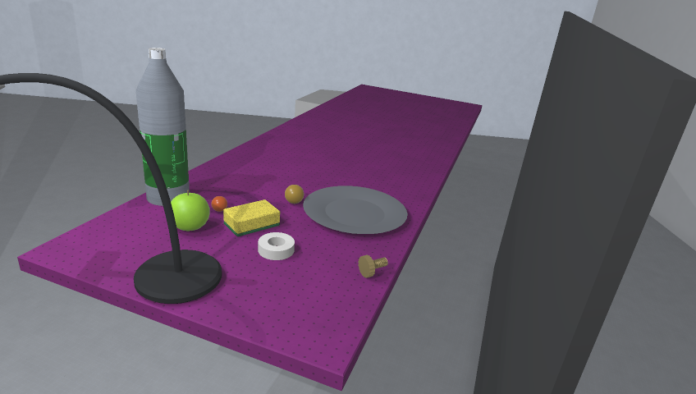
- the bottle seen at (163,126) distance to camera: 90.6 centimetres
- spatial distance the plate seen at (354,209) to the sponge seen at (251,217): 24.5 centimetres
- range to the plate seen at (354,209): 103.6 centimetres
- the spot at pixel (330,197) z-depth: 107.1 centimetres
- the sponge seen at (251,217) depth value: 89.7 centimetres
